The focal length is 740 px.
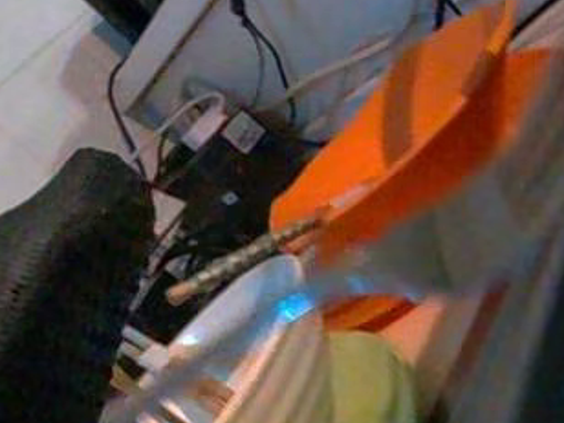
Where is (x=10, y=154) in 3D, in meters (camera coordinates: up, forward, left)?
(0.069, 0.888, 0.318)

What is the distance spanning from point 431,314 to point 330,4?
1.176ft

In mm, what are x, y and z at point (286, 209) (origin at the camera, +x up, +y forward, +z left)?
(2, 478, -4)

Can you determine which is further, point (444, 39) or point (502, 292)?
point (444, 39)

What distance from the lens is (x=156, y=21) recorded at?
78.0 centimetres

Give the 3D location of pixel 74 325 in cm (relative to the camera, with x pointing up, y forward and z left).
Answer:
(-1.1, 7.8, 2.1)

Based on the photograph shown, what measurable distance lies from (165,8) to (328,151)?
34.0 centimetres

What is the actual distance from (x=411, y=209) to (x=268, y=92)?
17.18 inches

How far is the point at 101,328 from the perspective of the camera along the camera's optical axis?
84 millimetres

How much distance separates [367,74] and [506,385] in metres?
0.438

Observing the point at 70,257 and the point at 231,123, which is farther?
the point at 231,123

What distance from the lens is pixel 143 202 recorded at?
0.098 m

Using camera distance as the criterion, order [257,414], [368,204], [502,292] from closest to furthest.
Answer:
[257,414], [502,292], [368,204]

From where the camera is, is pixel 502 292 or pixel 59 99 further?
pixel 59 99

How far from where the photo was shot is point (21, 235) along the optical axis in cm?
7.8

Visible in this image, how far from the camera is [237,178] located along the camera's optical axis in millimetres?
749

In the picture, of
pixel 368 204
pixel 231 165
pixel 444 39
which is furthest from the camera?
pixel 231 165

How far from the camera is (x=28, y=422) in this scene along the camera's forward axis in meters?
0.070

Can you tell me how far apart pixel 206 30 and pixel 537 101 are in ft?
1.489

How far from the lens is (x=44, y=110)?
2.999 ft

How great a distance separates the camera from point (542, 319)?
0.917ft

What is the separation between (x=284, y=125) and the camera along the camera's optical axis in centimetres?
78.6

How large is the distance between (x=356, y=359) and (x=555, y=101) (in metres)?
0.165
